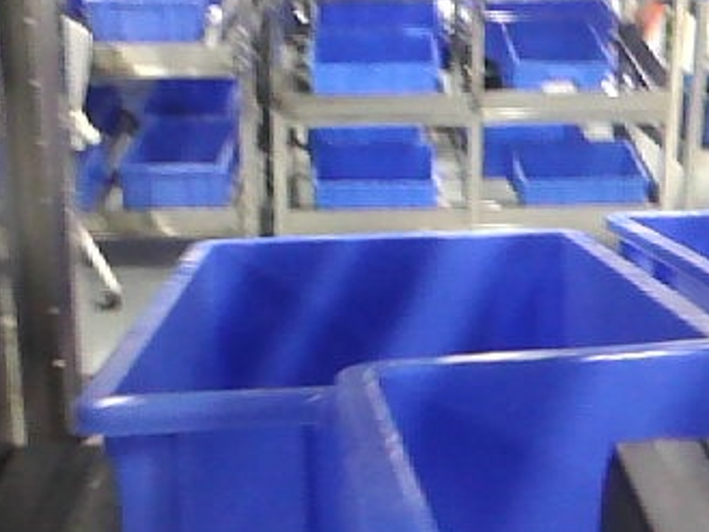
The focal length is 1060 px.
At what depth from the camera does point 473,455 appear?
49.6cm

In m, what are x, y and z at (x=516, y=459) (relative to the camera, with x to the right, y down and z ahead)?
(0.074, 0.088, 0.496)

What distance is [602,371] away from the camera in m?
0.493

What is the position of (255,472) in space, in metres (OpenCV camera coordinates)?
(-0.049, 0.100, 0.526)

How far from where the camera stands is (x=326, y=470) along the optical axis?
1.732 ft

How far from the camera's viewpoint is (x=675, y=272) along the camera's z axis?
0.808 metres

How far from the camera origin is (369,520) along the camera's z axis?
0.327 m

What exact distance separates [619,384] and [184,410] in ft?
0.675

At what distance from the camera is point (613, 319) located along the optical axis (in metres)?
0.761

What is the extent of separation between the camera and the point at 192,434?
1.711 feet

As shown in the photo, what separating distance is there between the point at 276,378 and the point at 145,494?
0.421 m

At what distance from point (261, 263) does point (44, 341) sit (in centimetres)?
20.2

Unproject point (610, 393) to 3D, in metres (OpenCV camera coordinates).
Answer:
(0.117, 0.058, 0.494)

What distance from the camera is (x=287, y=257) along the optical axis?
0.931 metres

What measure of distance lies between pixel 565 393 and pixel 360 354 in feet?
1.523

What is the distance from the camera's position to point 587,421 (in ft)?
1.623

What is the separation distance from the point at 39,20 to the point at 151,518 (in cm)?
50.1

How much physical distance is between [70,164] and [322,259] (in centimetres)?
22.7
